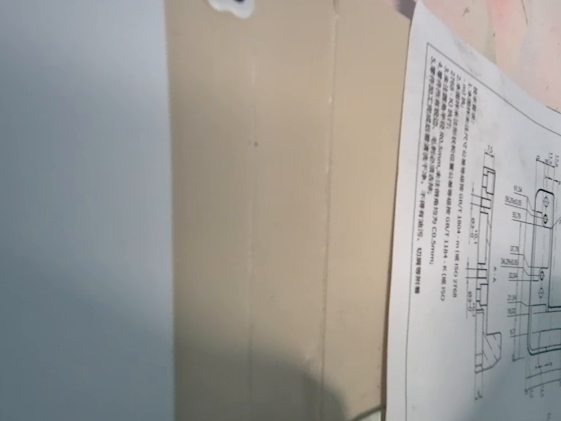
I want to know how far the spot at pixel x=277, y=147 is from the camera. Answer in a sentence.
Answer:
The spot at pixel x=277, y=147 sits 8.5 centimeters from the camera.
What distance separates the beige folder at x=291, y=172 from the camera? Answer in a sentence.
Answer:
In camera coordinates, the beige folder at x=291, y=172 has a depth of 8.7 centimeters.
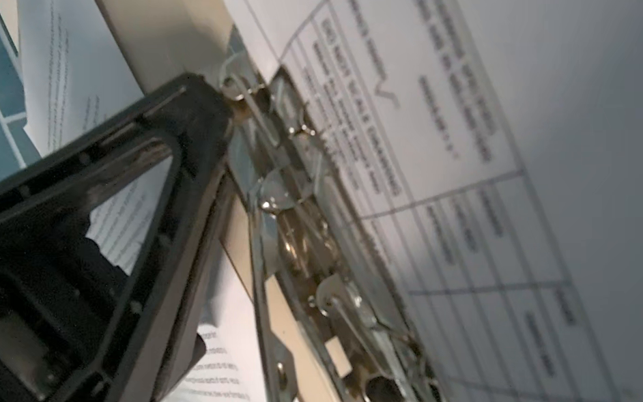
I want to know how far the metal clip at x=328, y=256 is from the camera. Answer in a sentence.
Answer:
The metal clip at x=328, y=256 sits 10.0 centimeters from the camera.
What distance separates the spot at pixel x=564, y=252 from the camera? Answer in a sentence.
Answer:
In camera coordinates, the spot at pixel x=564, y=252 has a depth of 5.9 centimeters.
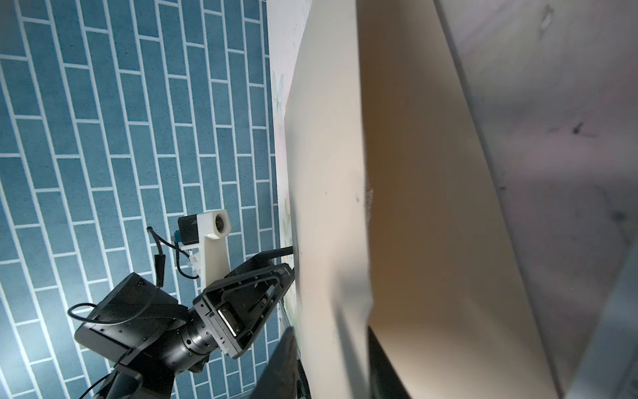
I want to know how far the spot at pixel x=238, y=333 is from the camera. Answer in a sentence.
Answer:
The spot at pixel x=238, y=333 sits 18.8 centimeters from the camera.
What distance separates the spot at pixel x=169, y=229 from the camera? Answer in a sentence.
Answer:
In camera coordinates, the spot at pixel x=169, y=229 has a depth of 52.7 centimeters.
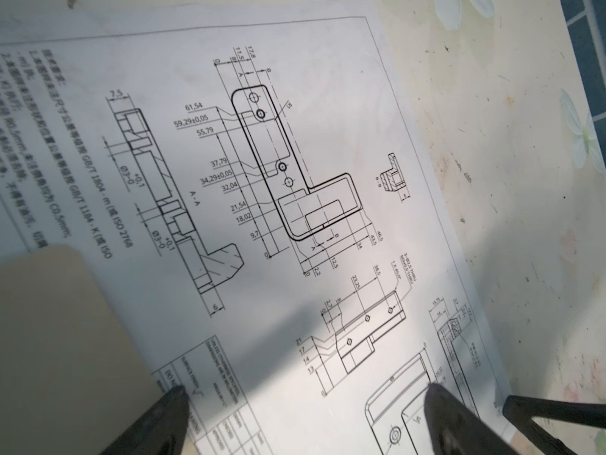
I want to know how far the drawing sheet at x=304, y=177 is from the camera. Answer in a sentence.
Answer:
The drawing sheet at x=304, y=177 sits 12.9 centimeters from the camera.
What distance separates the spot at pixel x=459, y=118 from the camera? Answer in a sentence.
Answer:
In camera coordinates, the spot at pixel x=459, y=118 has a depth of 19.4 centimeters.
